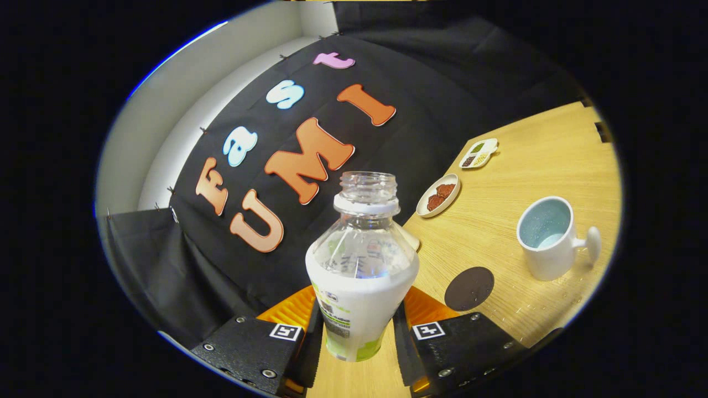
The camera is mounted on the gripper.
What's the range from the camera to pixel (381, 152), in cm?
72.3
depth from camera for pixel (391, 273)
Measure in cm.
7.5
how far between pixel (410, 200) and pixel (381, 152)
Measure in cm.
26.0
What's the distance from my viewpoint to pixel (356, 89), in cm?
72.1
